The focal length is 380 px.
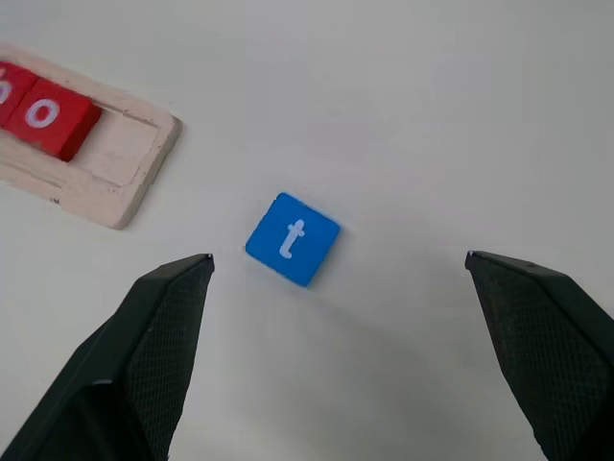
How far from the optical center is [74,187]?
0.16 m

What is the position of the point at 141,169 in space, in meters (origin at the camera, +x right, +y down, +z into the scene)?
(-0.071, -0.027, 0.165)

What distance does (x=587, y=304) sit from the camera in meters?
0.07

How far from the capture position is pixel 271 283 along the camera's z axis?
0.16 meters

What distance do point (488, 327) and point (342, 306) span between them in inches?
2.66

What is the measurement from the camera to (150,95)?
175mm

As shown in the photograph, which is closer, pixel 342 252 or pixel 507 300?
pixel 507 300

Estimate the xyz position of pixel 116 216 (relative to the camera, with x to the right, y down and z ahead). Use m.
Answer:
(-0.080, -0.006, 0.161)

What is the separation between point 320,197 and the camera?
16.5cm

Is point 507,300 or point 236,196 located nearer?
point 507,300

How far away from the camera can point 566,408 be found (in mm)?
65

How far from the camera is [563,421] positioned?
0.214 ft

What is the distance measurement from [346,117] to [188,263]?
113 millimetres

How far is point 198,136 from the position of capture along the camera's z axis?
0.17 metres

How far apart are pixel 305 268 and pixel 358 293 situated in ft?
0.08

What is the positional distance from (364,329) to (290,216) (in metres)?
0.05

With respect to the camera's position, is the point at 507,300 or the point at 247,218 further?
the point at 247,218

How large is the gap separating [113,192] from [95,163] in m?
0.02

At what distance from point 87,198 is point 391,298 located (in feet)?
0.45

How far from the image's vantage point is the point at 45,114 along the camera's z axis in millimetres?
162

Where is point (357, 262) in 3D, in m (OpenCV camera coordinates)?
(0.023, 0.013, 0.159)
